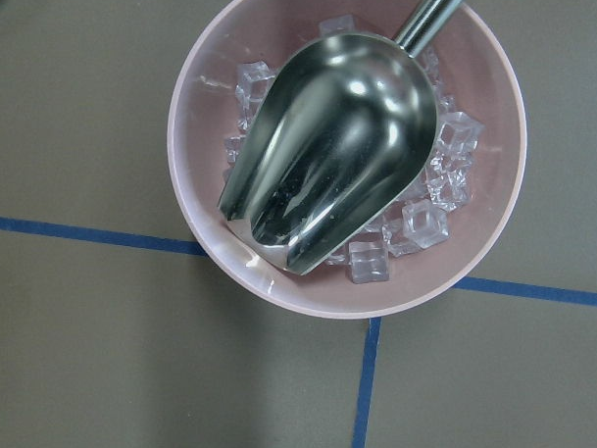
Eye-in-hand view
Where in the image can you see a pink bowl? Write N/A for anything that's not in the picture.
Answer:
[308, 303]
How distant is the point at [290, 124] from the point at [445, 409]? I need it in cm. A rough figure will do. Use a full sentence.
Answer:
The real-world distance between the point at [445, 409] and the point at [290, 124] is approximately 25cm.
